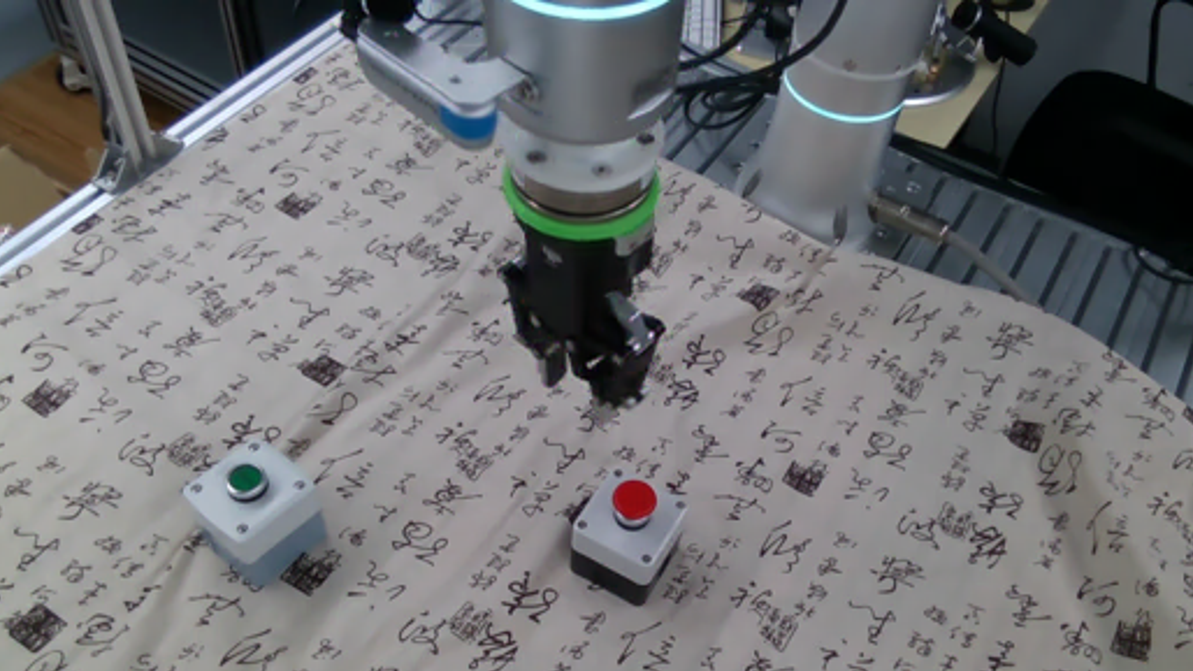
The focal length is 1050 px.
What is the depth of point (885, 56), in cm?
96.6
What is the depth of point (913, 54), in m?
0.982
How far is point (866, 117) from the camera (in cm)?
101.9
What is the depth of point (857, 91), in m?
0.994
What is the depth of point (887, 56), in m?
0.966
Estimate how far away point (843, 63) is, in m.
0.975
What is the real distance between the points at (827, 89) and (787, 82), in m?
0.055
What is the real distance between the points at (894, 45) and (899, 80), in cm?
4.6
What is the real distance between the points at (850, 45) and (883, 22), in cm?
3.5
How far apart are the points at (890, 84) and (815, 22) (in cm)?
9.3
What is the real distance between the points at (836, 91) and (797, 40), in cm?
6.4
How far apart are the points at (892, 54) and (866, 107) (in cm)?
5.9
